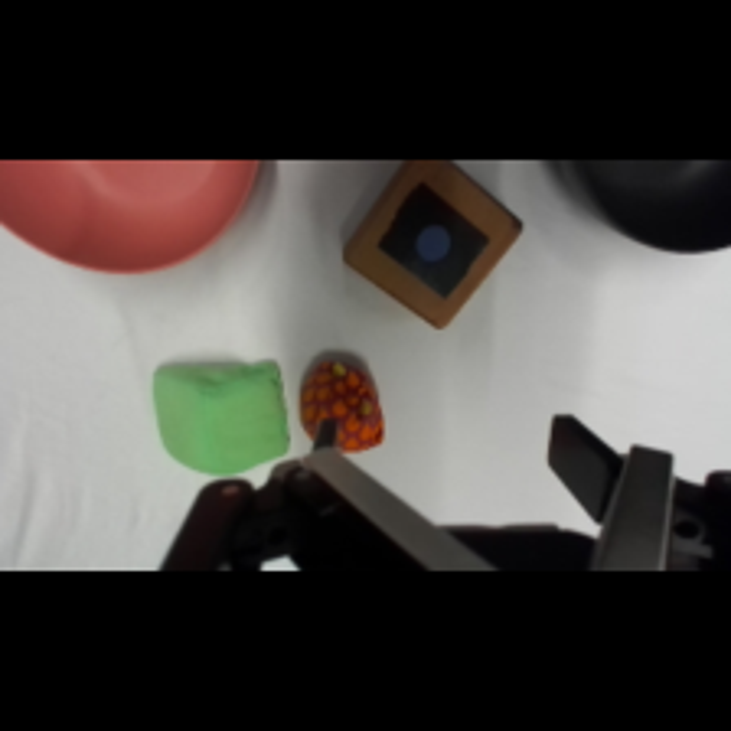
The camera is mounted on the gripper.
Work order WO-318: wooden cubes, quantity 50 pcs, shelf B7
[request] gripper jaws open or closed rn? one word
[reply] Open
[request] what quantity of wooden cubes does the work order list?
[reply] The work order lists 50 pcs of wooden cubes.
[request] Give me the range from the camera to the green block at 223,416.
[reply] roughly 0.293 metres
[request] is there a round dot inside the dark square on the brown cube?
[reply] Yes, there's a round dot.
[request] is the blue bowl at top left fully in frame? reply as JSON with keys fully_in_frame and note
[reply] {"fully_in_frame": false, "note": "The bowl at top left is red, not blue, and it is cut off by the frame edge."}
